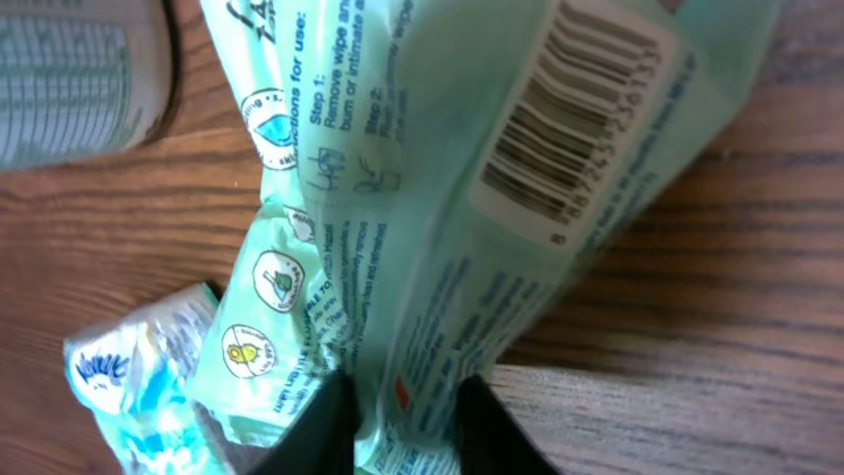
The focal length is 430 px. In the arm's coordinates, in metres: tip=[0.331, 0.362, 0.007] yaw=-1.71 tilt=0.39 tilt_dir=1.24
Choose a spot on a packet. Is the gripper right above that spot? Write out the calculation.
Packet: pixel (472, 127)
Spot straight below the gripper: (417, 392)
Offset right in the picture ≈ 0.009 m
Offset up in the picture ≈ 0.057 m
Picture right, in the arm's axes = (cos(yaw), sin(yaw)) = (cos(-1.71), sin(-1.71)) = (-0.139, -0.990)
Picture up, in the arm's axes = (-sin(yaw), cos(yaw)) = (0.990, -0.139)
Move = offset right × picture right + offset up × picture up = 0.009 × (-0.139, -0.990) + 0.057 × (0.990, -0.139) = (0.055, -0.017) m
Goal = tip + move = (0.331, 0.362) + (0.055, -0.017) = (0.386, 0.345) m
Length of the move = √(0.055² + (-0.017)²) = 0.058 m
Lined up (within 0.02 m)? 0.058 ≥ 0.02, so no
